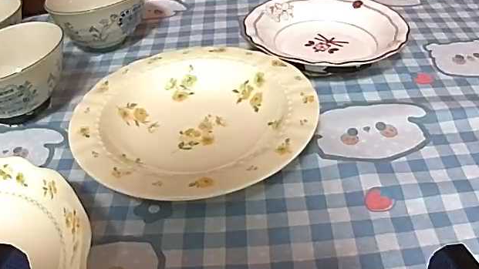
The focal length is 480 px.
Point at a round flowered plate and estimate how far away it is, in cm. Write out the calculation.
Location: (195, 122)
Edges: (70, 142), (317, 104)
Apparent span = sqrt((317 - 70)^2 + (142 - 104)^2) = 250 px
Actual span: about 19.9 cm
Depth = focal length * actual span / apparent span = 480 * 19.9 / 250 = 38.2 cm
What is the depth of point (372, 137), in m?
0.388
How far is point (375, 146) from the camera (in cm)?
37.8
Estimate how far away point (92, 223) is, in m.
0.336
